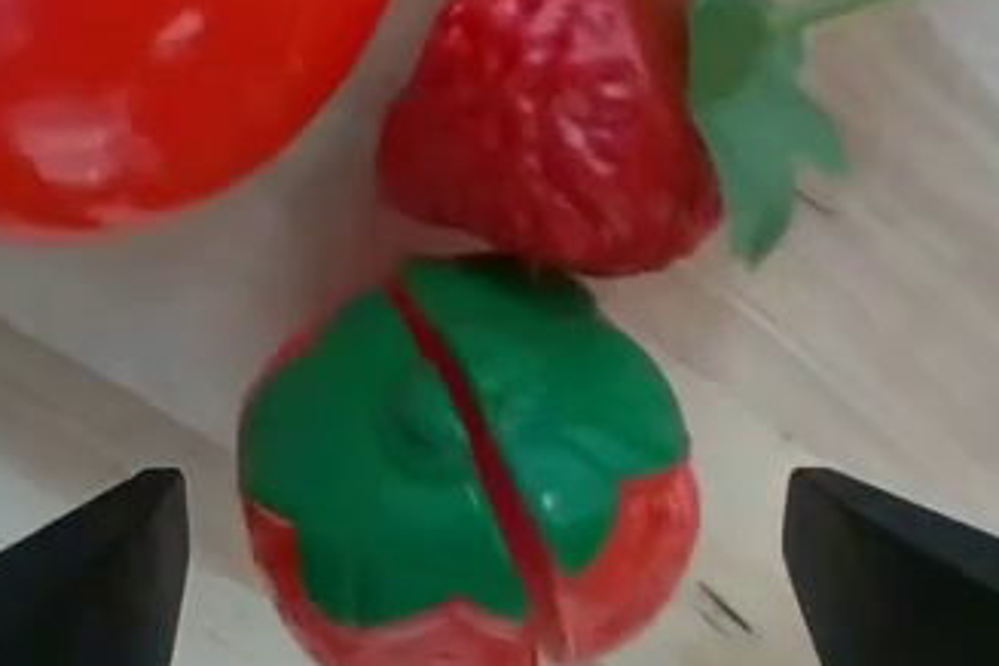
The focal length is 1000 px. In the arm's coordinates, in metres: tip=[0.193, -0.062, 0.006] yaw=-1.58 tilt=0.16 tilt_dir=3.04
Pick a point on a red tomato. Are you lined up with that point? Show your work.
Red tomato: at (475, 530)
Going straight down, the gripper lands at: (514, 511)
Gap right in the picture ~ -0.005 m
Gap up in the picture ~ 0.015 m
Picture right, in the arm's axes = (cos(yaw), sin(yaw)) = (cos(-1.58), sin(-1.58)) = (-0.009, -1.000)
Picture up, in the arm's axes = (-sin(yaw), cos(yaw)) = (1.000, -0.009)
Move = gap right * picture right + gap up * picture up = -0.005 * (-0.009, -1.000) + 0.015 * (1.000, -0.009) = (0.015, 0.005) m
Target = tip + move = (0.193, -0.062) + (0.015, 0.005) = (0.208, -0.057) m
Length of the move = sqrt(0.015**2 + 0.005**2) = 0.016 m
Lined up (within 0.02 m)? 0.016 < 0.02, so yes
